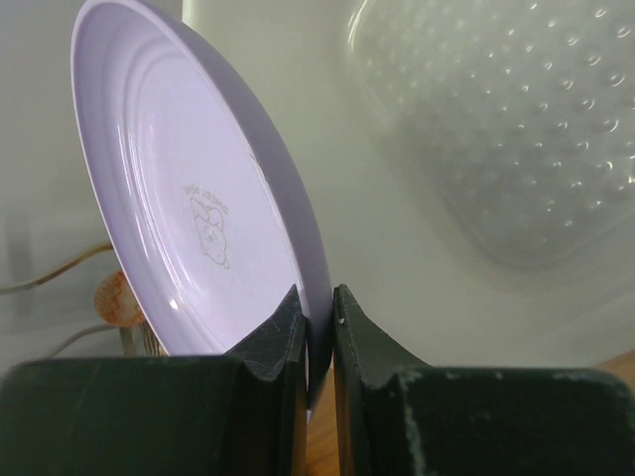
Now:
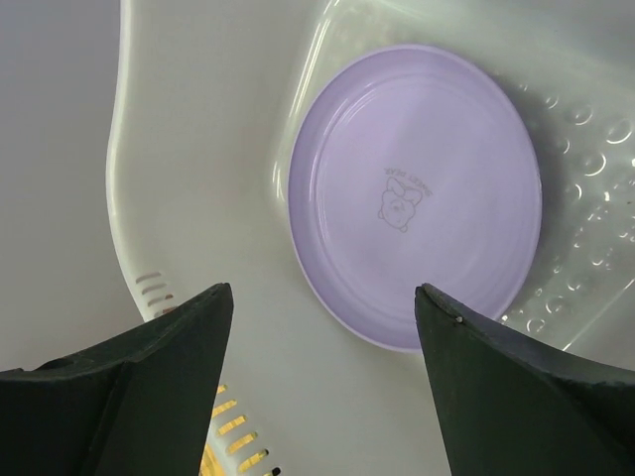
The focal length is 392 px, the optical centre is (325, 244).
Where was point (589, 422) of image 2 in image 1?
on the gripper
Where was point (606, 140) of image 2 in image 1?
out of view
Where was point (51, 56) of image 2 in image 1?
out of view
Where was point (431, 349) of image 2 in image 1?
on the gripper
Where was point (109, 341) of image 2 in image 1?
on the gripper
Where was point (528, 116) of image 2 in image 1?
out of view
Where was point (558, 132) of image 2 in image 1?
out of view
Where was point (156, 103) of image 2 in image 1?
out of view
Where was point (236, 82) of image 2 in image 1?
out of view
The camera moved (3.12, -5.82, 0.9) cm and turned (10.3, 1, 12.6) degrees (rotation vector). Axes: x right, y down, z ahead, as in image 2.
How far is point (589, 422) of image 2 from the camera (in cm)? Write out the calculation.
Same point in image 1: it moves with the camera, so can't triangulate
Depth ≈ 5.2 cm
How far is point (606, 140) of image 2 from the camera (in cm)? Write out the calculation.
Same point in image 1: out of view, so can't triangulate
Depth ≈ 19.1 cm
